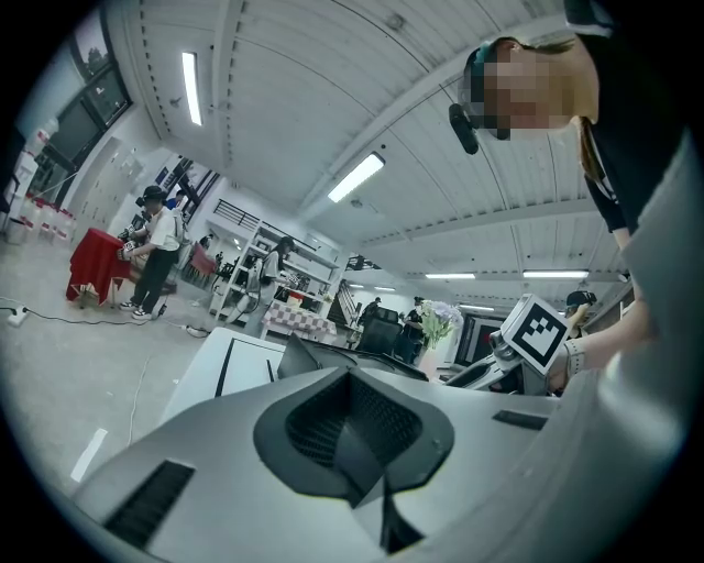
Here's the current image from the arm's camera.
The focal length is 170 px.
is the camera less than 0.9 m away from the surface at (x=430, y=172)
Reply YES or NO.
NO
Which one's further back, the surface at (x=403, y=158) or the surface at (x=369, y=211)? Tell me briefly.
My answer is the surface at (x=369, y=211).
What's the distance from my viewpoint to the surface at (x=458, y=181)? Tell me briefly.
It's about 1.79 m away.
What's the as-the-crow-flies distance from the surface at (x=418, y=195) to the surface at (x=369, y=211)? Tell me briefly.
1.10 m
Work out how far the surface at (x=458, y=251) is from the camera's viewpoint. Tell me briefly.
The depth is 3.25 m.
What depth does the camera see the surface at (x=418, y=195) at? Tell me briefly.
It's 2.30 m away.
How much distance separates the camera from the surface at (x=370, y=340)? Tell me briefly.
Looks like 2.06 m.
